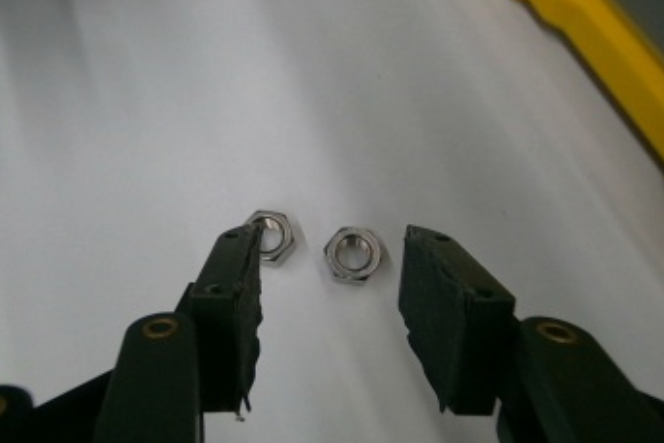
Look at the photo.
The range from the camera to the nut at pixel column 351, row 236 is 17.5 centimeters.
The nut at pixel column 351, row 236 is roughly 2.3 centimeters across.
